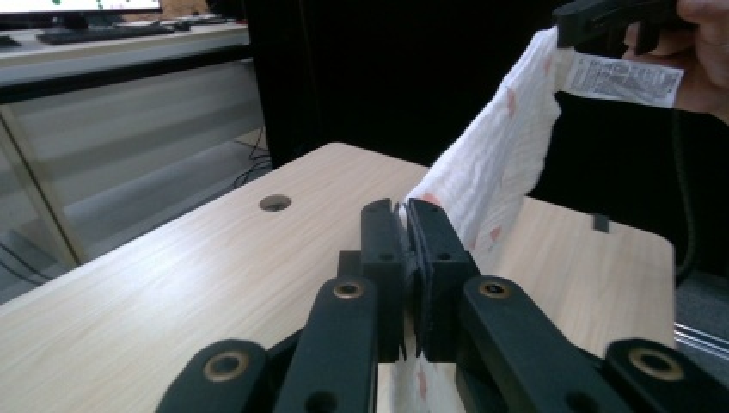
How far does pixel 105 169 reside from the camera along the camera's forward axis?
1.370 meters

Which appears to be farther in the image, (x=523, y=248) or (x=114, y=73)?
(x=114, y=73)

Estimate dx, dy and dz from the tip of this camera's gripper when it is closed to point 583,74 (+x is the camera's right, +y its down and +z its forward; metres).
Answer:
(0.152, -0.105, 0.161)

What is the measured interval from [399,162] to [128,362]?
1.684 ft

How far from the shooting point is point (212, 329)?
1.234 feet

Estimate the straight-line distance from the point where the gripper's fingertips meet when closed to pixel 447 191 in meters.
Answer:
0.053

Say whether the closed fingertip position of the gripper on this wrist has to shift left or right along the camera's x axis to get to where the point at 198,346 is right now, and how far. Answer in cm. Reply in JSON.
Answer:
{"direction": "left", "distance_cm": 17.0}

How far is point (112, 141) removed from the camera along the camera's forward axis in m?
1.359

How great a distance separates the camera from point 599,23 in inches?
10.15

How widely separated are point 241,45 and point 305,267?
117.5 cm

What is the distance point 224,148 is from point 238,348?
225.3 centimetres

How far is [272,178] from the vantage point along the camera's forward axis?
0.646m

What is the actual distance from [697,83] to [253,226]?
0.502 meters

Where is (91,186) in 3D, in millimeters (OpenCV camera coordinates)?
(-993, -73, 1348)

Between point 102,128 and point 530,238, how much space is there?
1448 mm

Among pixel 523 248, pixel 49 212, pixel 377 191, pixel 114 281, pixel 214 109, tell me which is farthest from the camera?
pixel 214 109

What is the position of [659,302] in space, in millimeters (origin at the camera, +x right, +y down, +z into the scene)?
(326, 105, 410)

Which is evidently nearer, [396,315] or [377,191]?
[396,315]

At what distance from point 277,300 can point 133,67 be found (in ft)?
3.430

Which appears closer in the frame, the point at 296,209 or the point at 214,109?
the point at 296,209

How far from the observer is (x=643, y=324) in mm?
384

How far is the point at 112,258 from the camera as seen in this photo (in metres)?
0.465

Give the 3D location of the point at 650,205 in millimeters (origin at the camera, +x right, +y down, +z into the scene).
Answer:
(842, -4, 1090)

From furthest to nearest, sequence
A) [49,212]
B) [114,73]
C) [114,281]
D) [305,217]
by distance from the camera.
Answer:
[49,212] > [114,73] > [305,217] > [114,281]

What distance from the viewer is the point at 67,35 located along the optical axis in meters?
1.114

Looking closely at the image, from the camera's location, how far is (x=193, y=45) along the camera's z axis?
1243 mm

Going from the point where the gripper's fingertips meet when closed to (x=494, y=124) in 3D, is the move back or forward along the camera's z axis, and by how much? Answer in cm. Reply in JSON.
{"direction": "forward", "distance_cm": 7.4}
